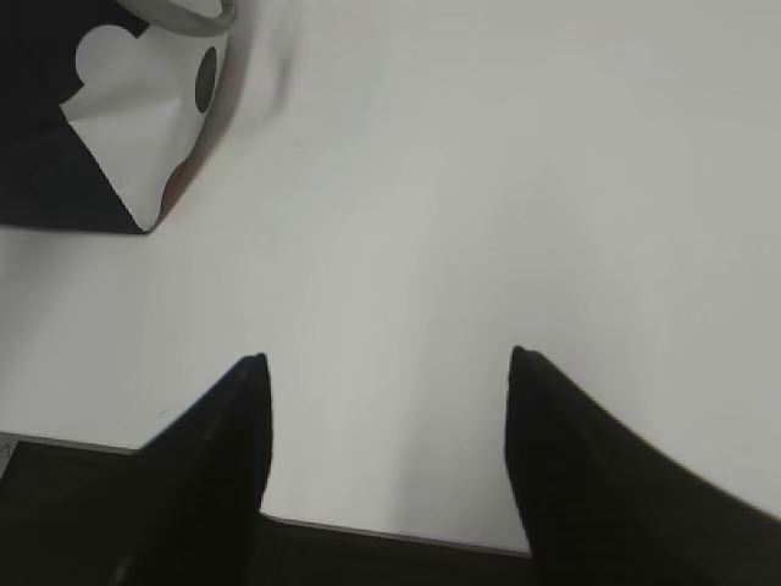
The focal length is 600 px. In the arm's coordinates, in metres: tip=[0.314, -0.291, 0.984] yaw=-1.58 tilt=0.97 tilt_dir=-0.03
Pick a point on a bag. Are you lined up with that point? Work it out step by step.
Bag: at (106, 92)
Where the gripper would land, going straight down: (369, 538)
Gap right in the picture ≈ -0.157 m
Gap up in the picture ≈ 0.239 m
Picture right, in the arm's axes = (cos(yaw), sin(yaw)) = (cos(-1.58), sin(-1.58)) = (-0.009, -1.000)
Picture up, in the arm's axes = (-sin(yaw), cos(yaw)) = (1.000, -0.009)
Move = gap right * picture right + gap up * picture up = -0.157 * (-0.009, -1.000) + 0.239 * (1.000, -0.009) = (0.240, 0.155) m
New position = tip + move = (0.314, -0.291) + (0.240, 0.155) = (0.554, -0.136) m
Distance to move = sqrt(0.240^2 + 0.155^2) = 0.286 m
Lined up (within 0.02 m)? 0.286 >= 0.02, so no
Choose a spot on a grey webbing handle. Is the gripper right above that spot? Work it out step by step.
Grey webbing handle: at (183, 23)
Where the gripper would land, going straight down: (369, 538)
Gap right in the picture ≈ -0.117 m
Gap up in the picture ≈ 0.286 m
Picture right, in the arm's axes = (cos(yaw), sin(yaw)) = (cos(-1.58), sin(-1.58)) = (-0.009, -1.000)
Picture up, in the arm's axes = (-sin(yaw), cos(yaw)) = (1.000, -0.009)
Move = gap right * picture right + gap up * picture up = -0.117 * (-0.009, -1.000) + 0.286 * (1.000, -0.009) = (0.287, 0.114) m
New position = tip + move = (0.314, -0.291) + (0.287, 0.114) = (0.601, -0.177) m
Distance to move = sqrt(0.287^2 + 0.114^2) = 0.309 m
Lined up (within 0.02 m)? 0.309 >= 0.02, so no
